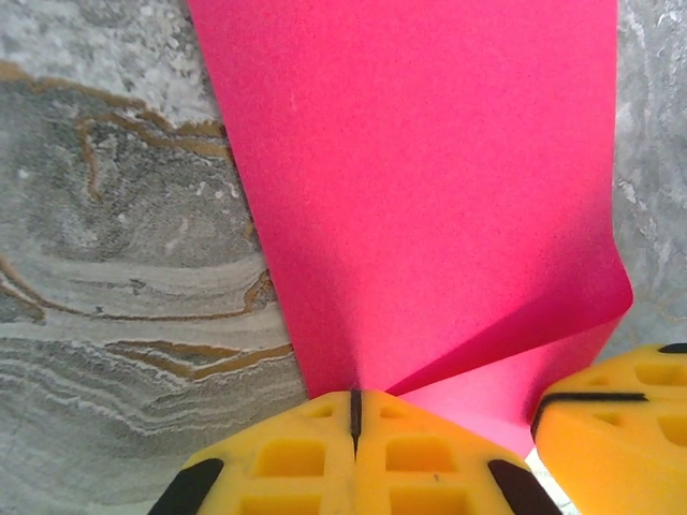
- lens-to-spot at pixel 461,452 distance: 6cm
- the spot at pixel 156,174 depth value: 7cm
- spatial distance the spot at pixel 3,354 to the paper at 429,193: 8cm
